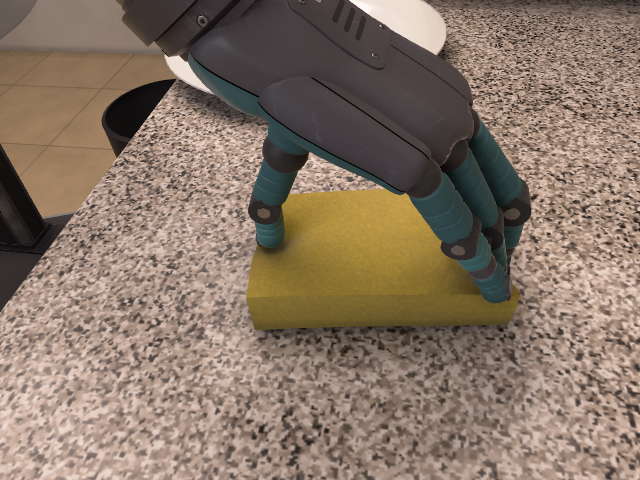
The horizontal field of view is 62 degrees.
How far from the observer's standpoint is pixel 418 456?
226mm

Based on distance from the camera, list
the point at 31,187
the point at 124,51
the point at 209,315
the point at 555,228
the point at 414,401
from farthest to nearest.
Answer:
the point at 124,51
the point at 31,187
the point at 555,228
the point at 209,315
the point at 414,401

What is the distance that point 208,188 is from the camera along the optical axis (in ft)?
1.204

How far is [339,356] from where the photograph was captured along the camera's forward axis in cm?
26.4

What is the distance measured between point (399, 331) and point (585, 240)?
0.128m

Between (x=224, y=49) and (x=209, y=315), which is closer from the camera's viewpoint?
(x=224, y=49)

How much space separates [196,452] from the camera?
0.233 meters

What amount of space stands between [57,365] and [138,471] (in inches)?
3.05

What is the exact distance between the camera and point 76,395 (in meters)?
0.257

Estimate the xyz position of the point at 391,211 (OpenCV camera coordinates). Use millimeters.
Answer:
(40, -16, 300)

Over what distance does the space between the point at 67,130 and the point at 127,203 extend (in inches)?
80.90

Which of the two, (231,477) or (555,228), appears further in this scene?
(555,228)

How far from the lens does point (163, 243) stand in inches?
12.99

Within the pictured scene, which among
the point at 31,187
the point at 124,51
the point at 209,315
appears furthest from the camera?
the point at 124,51

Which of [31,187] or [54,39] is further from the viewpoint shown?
[54,39]

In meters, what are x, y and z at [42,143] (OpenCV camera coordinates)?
(-1.091, -0.379, 2.105)

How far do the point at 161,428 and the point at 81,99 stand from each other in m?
2.420

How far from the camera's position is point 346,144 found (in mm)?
180

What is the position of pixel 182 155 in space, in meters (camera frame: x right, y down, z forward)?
(-0.102, -0.063, 0.397)

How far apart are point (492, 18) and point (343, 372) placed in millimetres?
434

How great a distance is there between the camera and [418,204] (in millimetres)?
192

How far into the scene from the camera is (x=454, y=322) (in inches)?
10.67

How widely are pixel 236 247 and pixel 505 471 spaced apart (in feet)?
0.614
